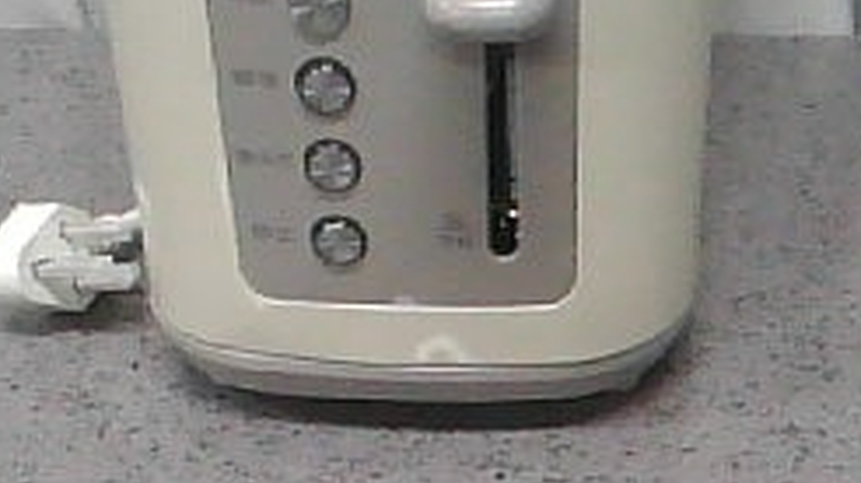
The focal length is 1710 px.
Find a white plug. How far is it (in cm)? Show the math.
Pixel: (54, 253)
Edge pixels: (59, 204), (59, 309)
Size in pixels = 309 - 204 = 105 px
True size ≈ 3.0 cm
Distance from the camera = focal length * true size / size in pixels = 1710 * 3.0 / 105 = 48.9 cm
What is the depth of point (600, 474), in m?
0.453
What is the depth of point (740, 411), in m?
0.476
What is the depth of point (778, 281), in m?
0.527
